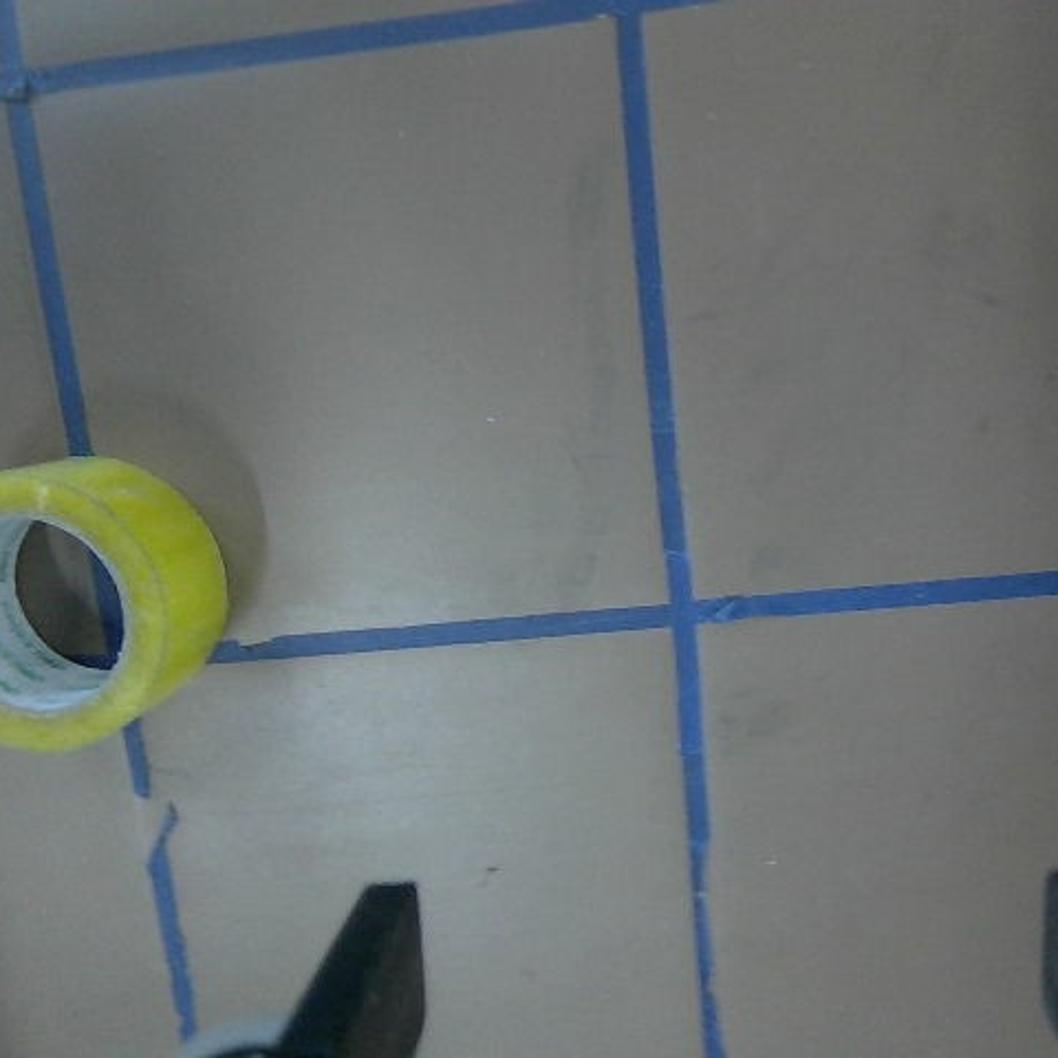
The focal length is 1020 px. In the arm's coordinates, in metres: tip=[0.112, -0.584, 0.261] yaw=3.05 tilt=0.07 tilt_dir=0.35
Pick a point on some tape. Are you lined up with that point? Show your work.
Tape: at (12, 688)
Spot straight below the gripper: (725, 591)
Gap right in the image ≈ -0.285 m
Gap up in the image ≈ -0.033 m
Image right, in the arm's axes = (cos(yaw), sin(yaw)) = (cos(3.05), sin(3.05)) = (-0.996, 0.091)
Image up, in the arm's axes = (-sin(yaw), cos(yaw)) = (-0.091, -0.996)
Move = gap right · image right + gap up · image up = -0.285 · (-0.996, 0.091) + (-0.033) · (-0.091, -0.996) = (0.287, 0.007) m
Goal = tip + move = (0.112, -0.584) + (0.287, 0.007) = (0.399, -0.577) m
Length of the move = √(0.287² + 0.007²) = 0.287 m
Lined up (within 0.02 m)? 0.287 ≥ 0.02, so no
